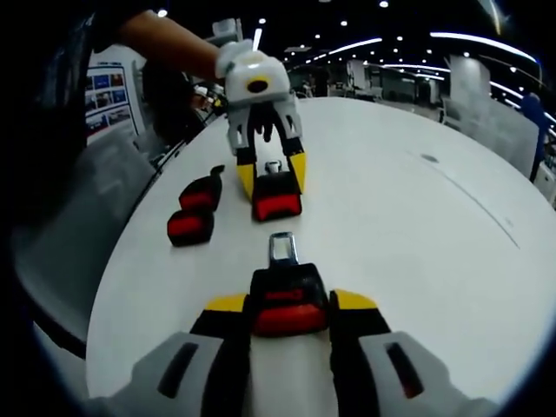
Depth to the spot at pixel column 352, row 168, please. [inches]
The z-distance from the camera to the spot at pixel column 352, row 168 is 10.6 in.
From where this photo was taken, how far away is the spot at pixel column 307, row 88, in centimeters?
Measured from the camera, the spot at pixel column 307, row 88 is 482.2 cm away.
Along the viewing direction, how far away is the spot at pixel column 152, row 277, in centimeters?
In this image, the depth of the spot at pixel column 152, row 277 is roughly 15.3 cm.
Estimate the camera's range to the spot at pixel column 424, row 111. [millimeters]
The spot at pixel column 424, row 111 lies at roughly 3348 mm from the camera.
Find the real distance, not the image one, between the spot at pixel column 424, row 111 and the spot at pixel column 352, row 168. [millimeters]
Straight-line distance, the spot at pixel column 424, row 111 to the spot at pixel column 352, row 168: 5597 mm.
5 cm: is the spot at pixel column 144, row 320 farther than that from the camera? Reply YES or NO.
YES
